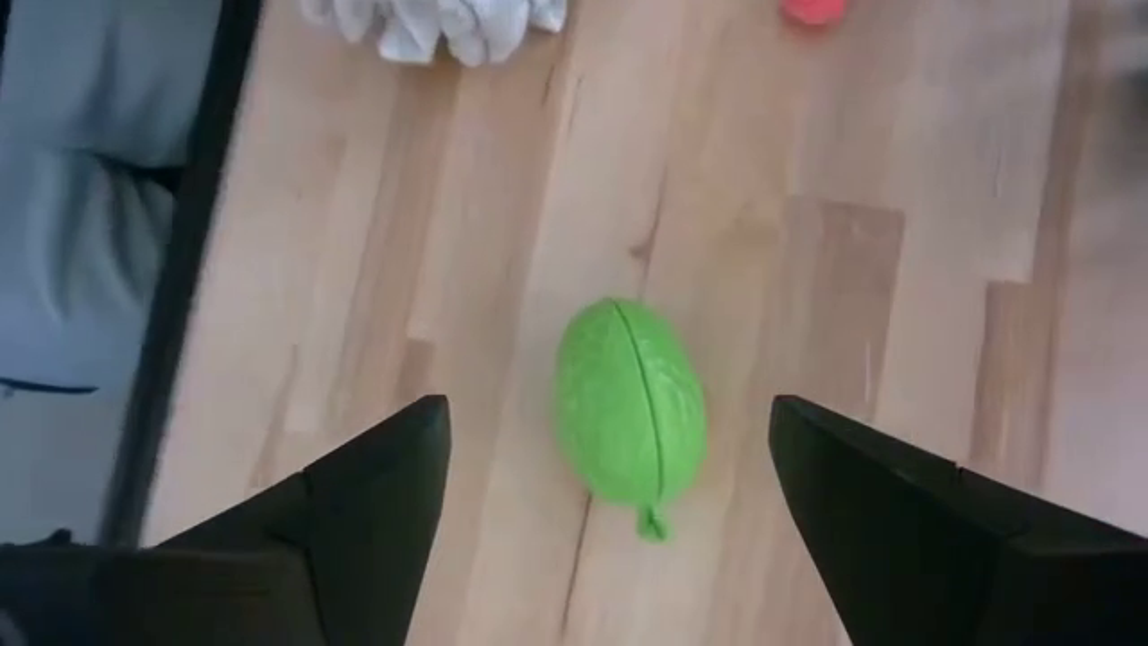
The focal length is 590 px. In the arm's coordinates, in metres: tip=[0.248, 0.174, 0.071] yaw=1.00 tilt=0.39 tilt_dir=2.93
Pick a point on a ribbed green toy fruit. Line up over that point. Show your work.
Ribbed green toy fruit: pixel (632, 406)
Spot straight below the gripper: (628, 382)
Error right in the picture: about 0.001 m
Error up in the picture: about -0.008 m
Picture right, in the arm's axes = (cos(yaw), sin(yaw)) = (cos(1.00), sin(1.00)) = (0.540, 0.841)
Picture up, in the arm's axes = (-sin(yaw), cos(yaw)) = (-0.841, 0.540)
Move = error right * picture right + error up * picture up = 0.001 * (0.540, 0.841) + (-0.008) * (-0.841, 0.540) = (0.007, -0.003) m
Goal = tip + move = (0.248, 0.174) + (0.007, -0.003) = (0.255, 0.171) m
Distance to move = sqrt(0.007^2 + (-0.003)^2) = 0.008 m
Already lined up (within 0.02 m)? 0.008 < 0.02, so yes
